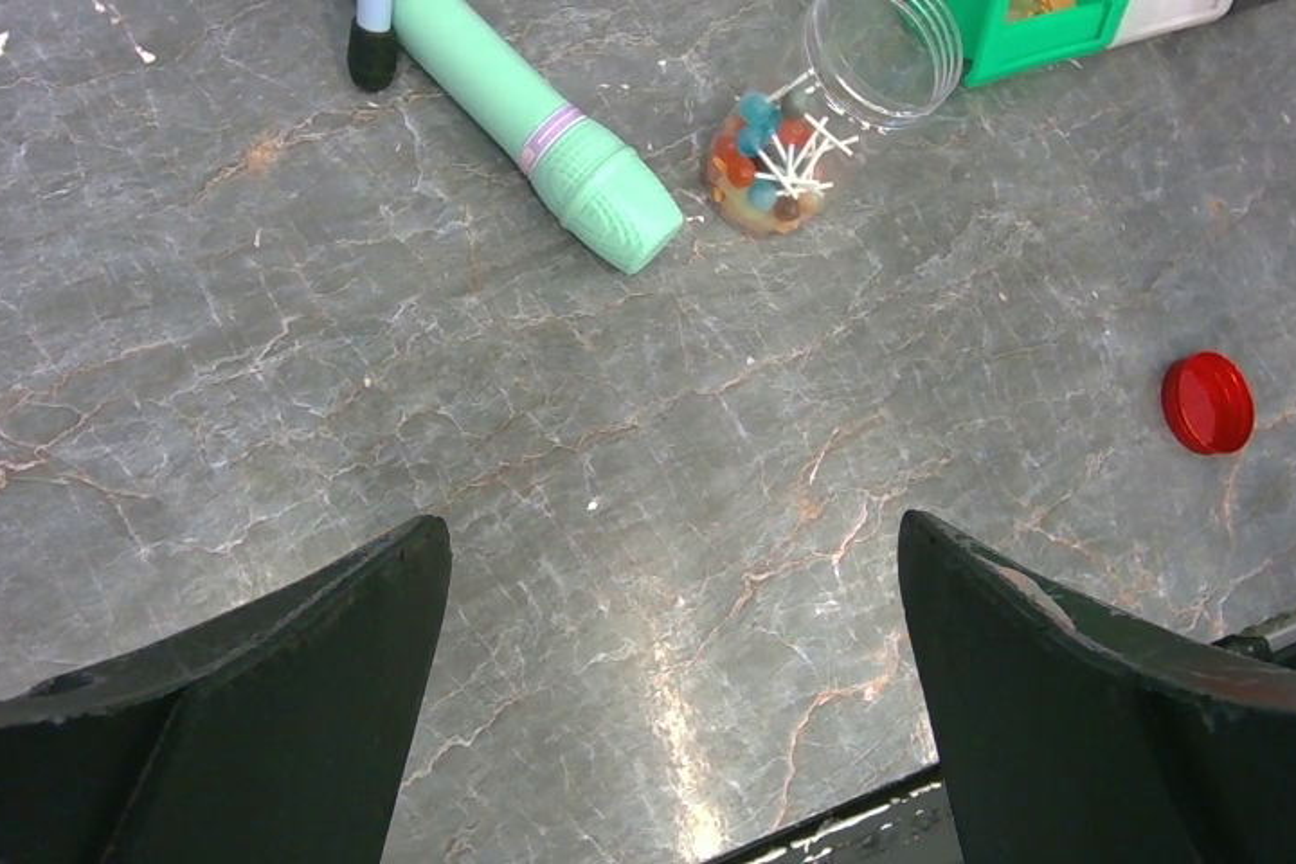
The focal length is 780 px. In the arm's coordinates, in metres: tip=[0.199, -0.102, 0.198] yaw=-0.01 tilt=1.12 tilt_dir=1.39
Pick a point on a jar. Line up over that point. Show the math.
Jar: at (861, 76)
Where the gripper would land: (526, 569)
Offset right in the picture: about 0.104 m
Offset up in the picture: about 0.181 m
Picture right, in the arm's axes = (cos(yaw), sin(yaw)) = (cos(-0.01), sin(-0.01)) = (1.000, -0.010)
Picture up, in the arm's axes = (-sin(yaw), cos(yaw)) = (0.010, 1.000)
Move = offset right * picture right + offset up * picture up = 0.104 * (1.000, -0.010) + 0.181 * (0.010, 1.000) = (0.106, 0.180) m
Goal = tip + move = (0.199, -0.102) + (0.106, 0.180) = (0.305, 0.078) m
Distance to move = sqrt(0.106^2 + 0.180^2) = 0.209 m
Already lined up (within 0.02 m)? 0.209 >= 0.02, so no
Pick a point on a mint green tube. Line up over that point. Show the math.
Mint green tube: at (596, 184)
Where the gripper would land: (526, 569)
Offset right in the picture: about 0.017 m
Offset up in the picture: about 0.156 m
Picture right, in the arm's axes = (cos(yaw), sin(yaw)) = (cos(-0.01), sin(-0.01)) = (1.000, -0.010)
Picture up, in the arm's axes = (-sin(yaw), cos(yaw)) = (0.010, 1.000)
Move = offset right * picture right + offset up * picture up = 0.017 * (1.000, -0.010) + 0.156 * (0.010, 1.000) = (0.019, 0.156) m
Goal = tip + move = (0.199, -0.102) + (0.019, 0.156) = (0.218, 0.054) m
Distance to move = sqrt(0.019^2 + 0.156^2) = 0.157 m
Already lined up (within 0.02 m)? 0.157 >= 0.02, so no
